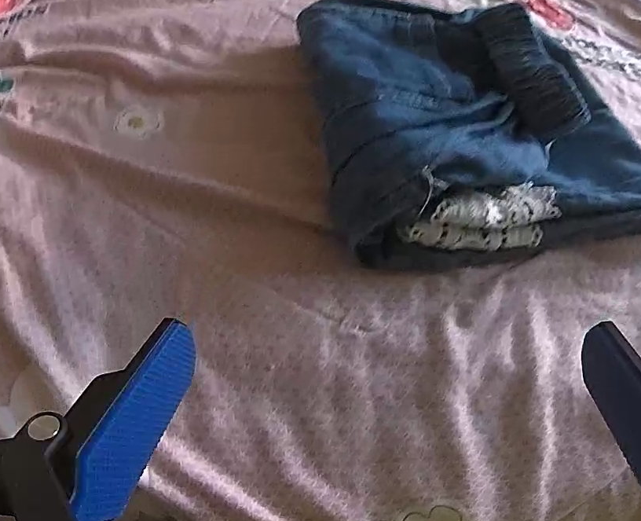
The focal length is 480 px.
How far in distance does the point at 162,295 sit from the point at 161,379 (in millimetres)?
109

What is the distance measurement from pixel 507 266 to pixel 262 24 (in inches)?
9.98

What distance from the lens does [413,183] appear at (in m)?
0.176

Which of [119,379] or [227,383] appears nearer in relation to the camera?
[119,379]

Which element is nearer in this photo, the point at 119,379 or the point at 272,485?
the point at 119,379

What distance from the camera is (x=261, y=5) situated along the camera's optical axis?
34.5 cm

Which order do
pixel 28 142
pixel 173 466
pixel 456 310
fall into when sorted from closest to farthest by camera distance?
pixel 173 466
pixel 456 310
pixel 28 142

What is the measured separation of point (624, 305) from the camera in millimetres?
205

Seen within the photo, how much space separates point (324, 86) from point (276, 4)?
179 mm

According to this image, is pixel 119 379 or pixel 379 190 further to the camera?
pixel 379 190

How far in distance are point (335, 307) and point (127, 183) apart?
121 millimetres

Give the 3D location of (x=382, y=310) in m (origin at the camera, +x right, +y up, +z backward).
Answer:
(0.026, -0.021, -0.202)

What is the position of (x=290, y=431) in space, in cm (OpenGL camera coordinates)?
(-1.3, -6.7, -18.1)

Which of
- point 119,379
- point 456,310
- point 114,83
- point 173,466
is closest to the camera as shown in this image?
point 119,379

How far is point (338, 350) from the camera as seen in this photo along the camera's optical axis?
194 millimetres

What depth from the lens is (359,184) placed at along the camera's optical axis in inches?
7.45

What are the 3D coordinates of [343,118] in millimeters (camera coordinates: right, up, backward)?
(10, 62, -204)

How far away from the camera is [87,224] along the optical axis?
214 millimetres

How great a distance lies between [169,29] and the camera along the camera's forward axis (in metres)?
0.319

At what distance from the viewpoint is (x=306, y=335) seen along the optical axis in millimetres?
196

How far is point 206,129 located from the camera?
0.873 feet

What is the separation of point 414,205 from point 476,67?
0.354 feet

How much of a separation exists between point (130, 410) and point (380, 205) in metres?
0.126
